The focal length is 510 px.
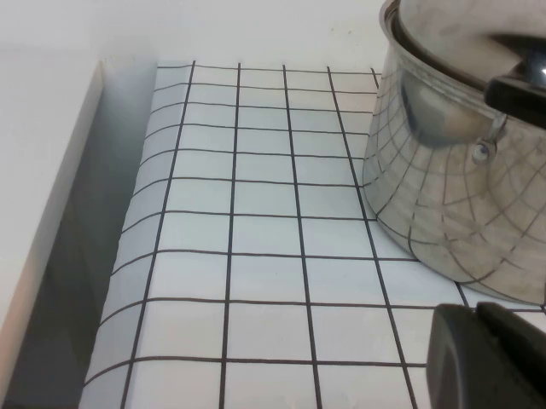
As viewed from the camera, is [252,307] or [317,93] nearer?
[252,307]

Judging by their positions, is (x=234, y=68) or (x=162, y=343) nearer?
(x=162, y=343)

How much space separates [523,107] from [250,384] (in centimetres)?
18.4

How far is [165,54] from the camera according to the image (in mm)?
577

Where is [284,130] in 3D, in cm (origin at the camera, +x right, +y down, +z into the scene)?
(1.3, -7.4, 47.0)

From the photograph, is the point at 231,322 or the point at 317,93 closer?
the point at 231,322

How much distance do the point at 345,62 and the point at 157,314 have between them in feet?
1.288

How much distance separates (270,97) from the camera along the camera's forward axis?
51.7cm

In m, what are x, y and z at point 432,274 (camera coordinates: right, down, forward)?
(0.107, 0.042, 0.341)

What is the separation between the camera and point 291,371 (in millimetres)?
279

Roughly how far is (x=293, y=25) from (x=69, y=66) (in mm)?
246

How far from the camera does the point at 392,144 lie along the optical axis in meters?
0.336

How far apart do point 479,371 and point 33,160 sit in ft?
1.380

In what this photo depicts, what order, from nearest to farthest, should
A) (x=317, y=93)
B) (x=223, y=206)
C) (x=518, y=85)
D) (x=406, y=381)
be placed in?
(x=518, y=85) → (x=406, y=381) → (x=223, y=206) → (x=317, y=93)

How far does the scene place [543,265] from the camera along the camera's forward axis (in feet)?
0.977

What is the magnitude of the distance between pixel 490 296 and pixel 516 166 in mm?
101

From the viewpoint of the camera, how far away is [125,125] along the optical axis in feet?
2.094

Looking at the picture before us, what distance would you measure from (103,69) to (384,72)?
368mm

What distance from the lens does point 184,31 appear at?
0.560 metres

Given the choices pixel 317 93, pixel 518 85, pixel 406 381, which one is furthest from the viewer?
pixel 317 93

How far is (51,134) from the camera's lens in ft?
1.515

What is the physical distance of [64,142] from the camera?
45.3 centimetres

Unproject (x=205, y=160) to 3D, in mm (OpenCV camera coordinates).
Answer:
(-54, -42, 427)
